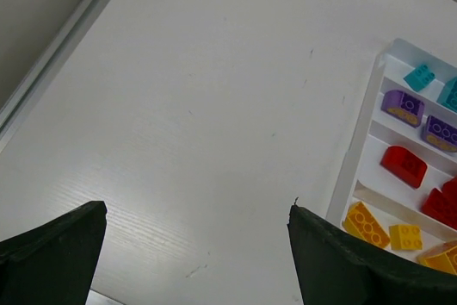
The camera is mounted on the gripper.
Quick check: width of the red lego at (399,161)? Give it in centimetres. Somewhere near 3.7 centimetres.
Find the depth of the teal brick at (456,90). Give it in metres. That's 0.522 metres.
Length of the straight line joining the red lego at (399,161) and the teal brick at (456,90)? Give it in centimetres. Looks like 18.0 centimetres.
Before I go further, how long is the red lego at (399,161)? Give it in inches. 2.4 inches or so.
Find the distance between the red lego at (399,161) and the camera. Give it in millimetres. About 460 millimetres from the camera.
